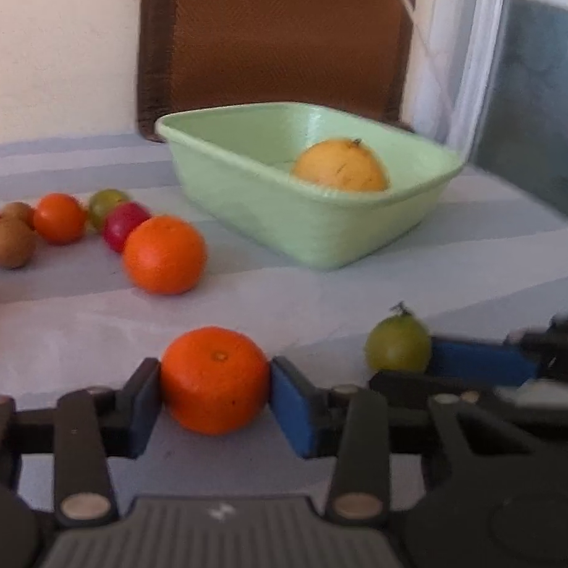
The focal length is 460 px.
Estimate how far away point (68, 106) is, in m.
0.470
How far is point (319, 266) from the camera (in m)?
0.256
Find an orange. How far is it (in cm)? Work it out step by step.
Location: (214, 379)
Endpoints: (215, 326), (215, 435)
Size in pixels = 435 - 326 = 109 px
Real size ≈ 3.5 cm
Distance = focal length · real size / size in pixels = 460 · 3.5 / 109 = 14.8 cm
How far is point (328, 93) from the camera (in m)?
0.567
